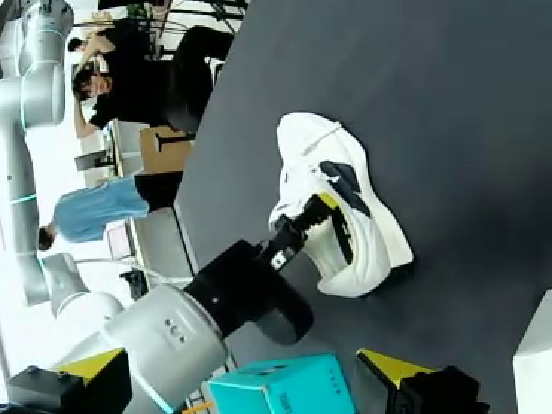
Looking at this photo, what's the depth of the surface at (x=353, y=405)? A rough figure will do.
0.49 metres
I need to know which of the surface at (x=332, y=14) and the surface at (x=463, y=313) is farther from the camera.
the surface at (x=332, y=14)
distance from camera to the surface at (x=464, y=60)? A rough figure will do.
0.27 metres
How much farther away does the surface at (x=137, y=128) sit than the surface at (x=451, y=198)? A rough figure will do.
3.32 metres
